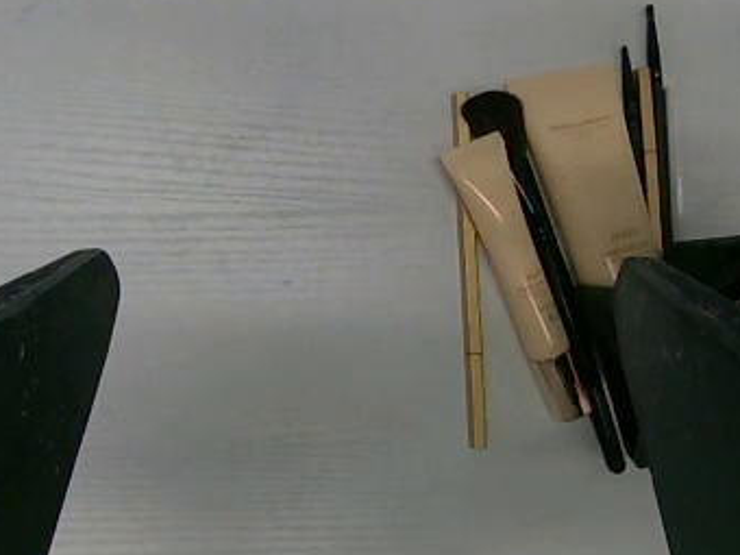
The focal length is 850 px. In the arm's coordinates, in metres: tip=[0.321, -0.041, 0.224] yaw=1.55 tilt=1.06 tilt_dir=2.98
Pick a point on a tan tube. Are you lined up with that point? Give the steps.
Tan tube: at (575, 129)
Where the gripper would land if lowered vertically: (266, 297)
Error right in the image ≈ 0.132 m
Error up in the image ≈ 0.074 m
Image right, in the arm's axes = (cos(yaw), sin(yaw)) = (cos(1.55), sin(1.55)) = (0.021, 1.000)
Image up, in the arm's axes = (-sin(yaw), cos(yaw)) = (-1.000, 0.021)
Move = error right * image right + error up * image up = 0.132 * (0.021, 1.000) + 0.074 * (-1.000, 0.021) = (-0.071, 0.134) m
Goal = tip + move = (0.321, -0.041) + (-0.071, 0.134) = (0.250, 0.093) m
Length of the move = sqrt((-0.071)^2 + 0.134^2) = 0.152 m
Lined up (within 0.02 m)? 0.152 >= 0.02, so no
